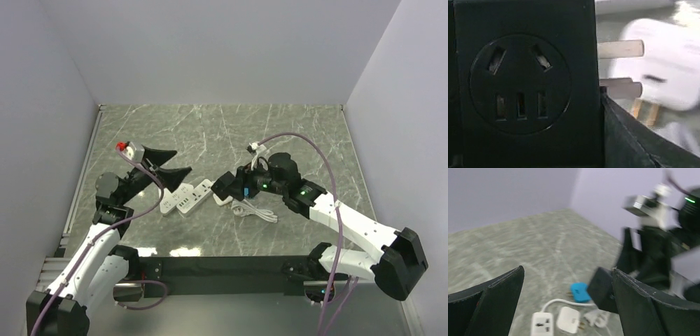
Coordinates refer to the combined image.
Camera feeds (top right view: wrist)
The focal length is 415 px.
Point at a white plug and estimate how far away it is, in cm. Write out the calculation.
Pixel: (663, 63)
Endpoints: (648, 101), (677, 26)
Size in the image = √((677 − 648)² + (101 − 26)²) = 80 px
Real size ≈ 5.7 cm
Distance from the camera = focal length × real size ÷ size in the image = 415 × 5.7 ÷ 80 = 29.6 cm
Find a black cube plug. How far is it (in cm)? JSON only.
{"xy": [506, 81], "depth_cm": 12.6}
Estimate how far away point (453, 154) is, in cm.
12.7
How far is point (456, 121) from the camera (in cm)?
12.7
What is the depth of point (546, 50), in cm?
12.6
